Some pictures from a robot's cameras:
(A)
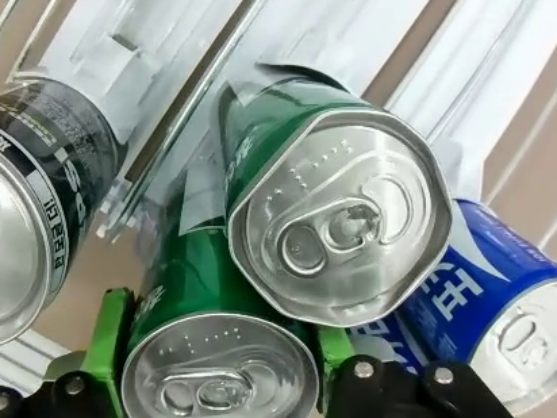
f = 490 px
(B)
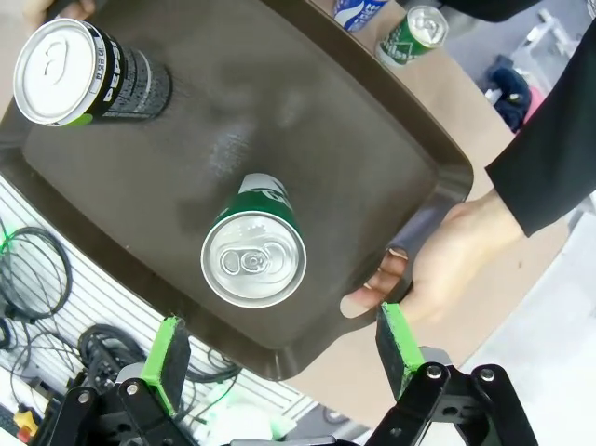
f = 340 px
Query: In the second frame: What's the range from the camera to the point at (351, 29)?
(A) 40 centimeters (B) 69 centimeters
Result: A
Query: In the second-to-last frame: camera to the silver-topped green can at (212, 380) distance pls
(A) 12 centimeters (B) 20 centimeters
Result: A
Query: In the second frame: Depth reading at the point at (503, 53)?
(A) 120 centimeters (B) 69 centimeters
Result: A
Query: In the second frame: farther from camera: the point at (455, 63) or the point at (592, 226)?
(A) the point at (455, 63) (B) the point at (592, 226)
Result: B
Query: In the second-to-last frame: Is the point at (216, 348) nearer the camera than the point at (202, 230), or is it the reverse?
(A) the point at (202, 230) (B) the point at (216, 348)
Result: B
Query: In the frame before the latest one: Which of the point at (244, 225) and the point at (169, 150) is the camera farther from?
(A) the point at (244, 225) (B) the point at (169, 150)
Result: B
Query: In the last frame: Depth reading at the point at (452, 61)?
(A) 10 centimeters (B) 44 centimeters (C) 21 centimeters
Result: B
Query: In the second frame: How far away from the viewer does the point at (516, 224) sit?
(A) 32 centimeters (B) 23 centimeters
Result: B
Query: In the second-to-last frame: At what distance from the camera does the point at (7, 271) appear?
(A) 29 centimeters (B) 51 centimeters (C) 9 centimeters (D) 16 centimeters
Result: C
